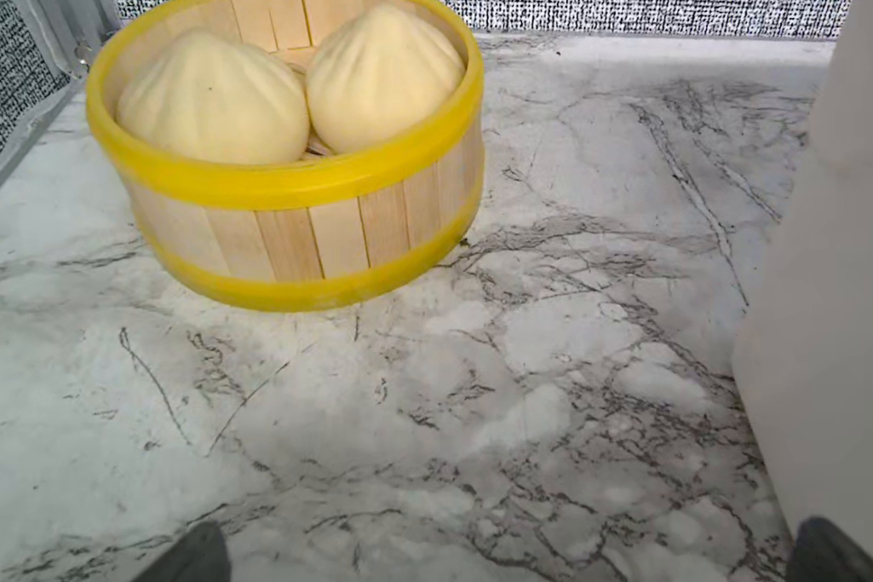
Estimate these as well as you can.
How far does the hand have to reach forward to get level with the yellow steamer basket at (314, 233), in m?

0.130 metres

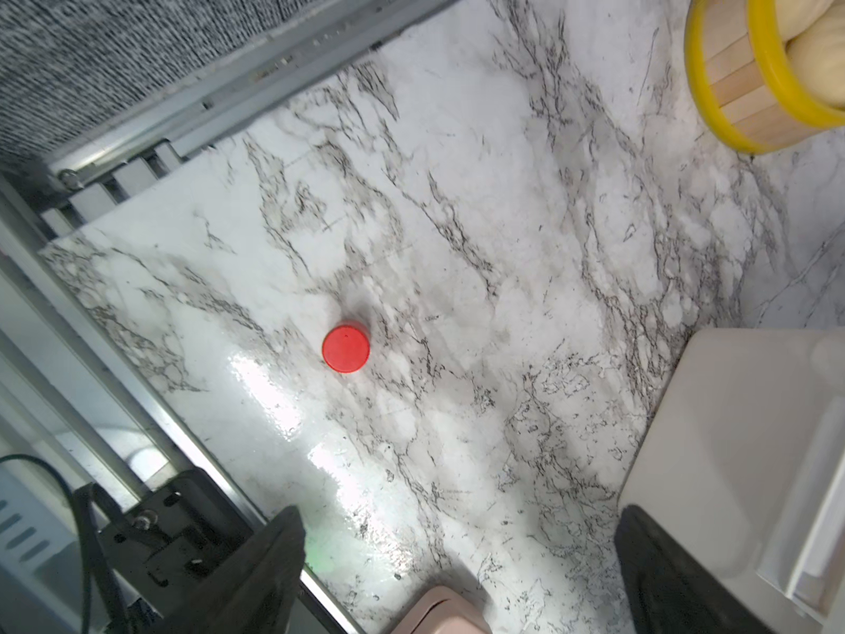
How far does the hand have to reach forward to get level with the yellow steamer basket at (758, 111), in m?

0.259 metres

